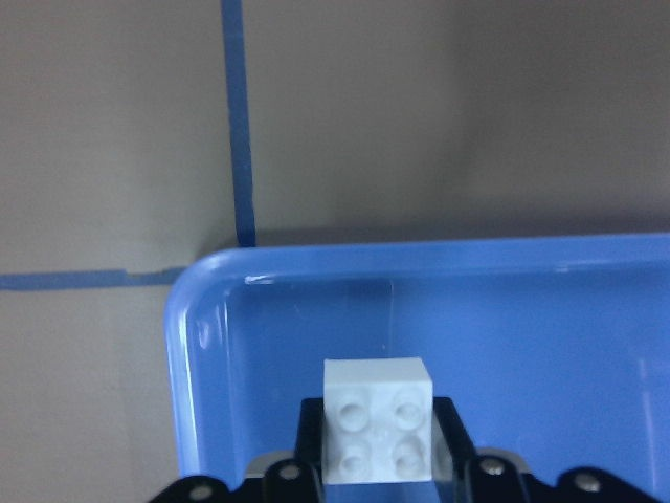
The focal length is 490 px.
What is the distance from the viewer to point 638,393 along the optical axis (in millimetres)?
285

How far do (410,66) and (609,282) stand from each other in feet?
0.527

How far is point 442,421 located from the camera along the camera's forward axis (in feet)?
0.456

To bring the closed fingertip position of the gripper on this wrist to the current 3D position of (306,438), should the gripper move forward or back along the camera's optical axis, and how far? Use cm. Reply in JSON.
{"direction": "back", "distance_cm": 2.9}

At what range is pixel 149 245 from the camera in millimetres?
255

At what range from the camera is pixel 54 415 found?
27.2 centimetres

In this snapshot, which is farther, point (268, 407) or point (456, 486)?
point (268, 407)

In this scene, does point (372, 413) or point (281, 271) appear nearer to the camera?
point (372, 413)

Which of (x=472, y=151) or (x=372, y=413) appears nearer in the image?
(x=372, y=413)

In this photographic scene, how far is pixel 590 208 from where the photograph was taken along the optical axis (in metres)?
0.262

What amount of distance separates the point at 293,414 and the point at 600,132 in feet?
0.741

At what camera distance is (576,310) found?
10.72 inches

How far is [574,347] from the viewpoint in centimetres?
27.7

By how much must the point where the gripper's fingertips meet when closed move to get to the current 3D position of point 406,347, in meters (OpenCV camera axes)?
(0.026, -0.005, 0.112)

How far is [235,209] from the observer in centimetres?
25.3

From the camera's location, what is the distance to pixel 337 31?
238 mm

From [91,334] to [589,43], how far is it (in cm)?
30.2

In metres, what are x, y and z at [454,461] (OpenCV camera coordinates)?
(0.029, 0.052, 0.120)

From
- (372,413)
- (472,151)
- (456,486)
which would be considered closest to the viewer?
(456,486)

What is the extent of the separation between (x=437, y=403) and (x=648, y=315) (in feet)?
0.634

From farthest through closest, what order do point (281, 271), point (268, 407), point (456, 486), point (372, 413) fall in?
point (268, 407) > point (281, 271) > point (372, 413) > point (456, 486)

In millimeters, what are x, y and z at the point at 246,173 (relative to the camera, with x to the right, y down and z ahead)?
(-47, -41, 249)

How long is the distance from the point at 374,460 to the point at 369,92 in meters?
0.175

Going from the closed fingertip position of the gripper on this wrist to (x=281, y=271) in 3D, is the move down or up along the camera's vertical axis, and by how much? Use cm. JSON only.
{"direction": "up", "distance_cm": 4.9}

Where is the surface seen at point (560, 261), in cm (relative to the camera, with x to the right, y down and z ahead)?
(10.8, 0.4, 23.5)

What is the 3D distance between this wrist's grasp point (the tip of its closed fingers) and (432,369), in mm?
123

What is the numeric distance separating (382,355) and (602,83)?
18.4cm
